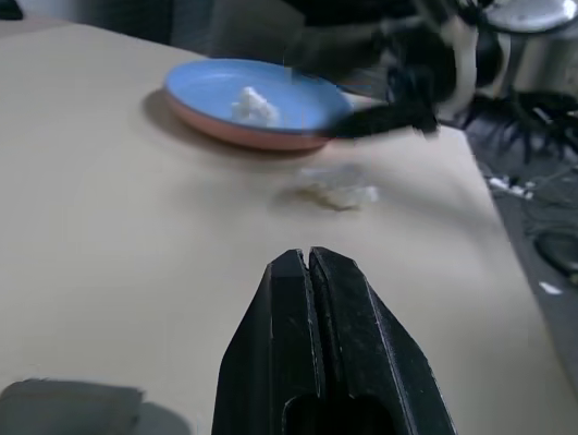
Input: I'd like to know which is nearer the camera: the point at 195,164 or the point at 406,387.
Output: point at 406,387
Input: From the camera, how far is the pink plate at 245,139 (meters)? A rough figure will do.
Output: 0.38
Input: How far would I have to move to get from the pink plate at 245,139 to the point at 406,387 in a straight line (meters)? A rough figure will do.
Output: 0.34
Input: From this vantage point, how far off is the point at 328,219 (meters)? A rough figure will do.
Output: 0.32
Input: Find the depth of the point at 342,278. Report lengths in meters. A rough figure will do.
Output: 0.08
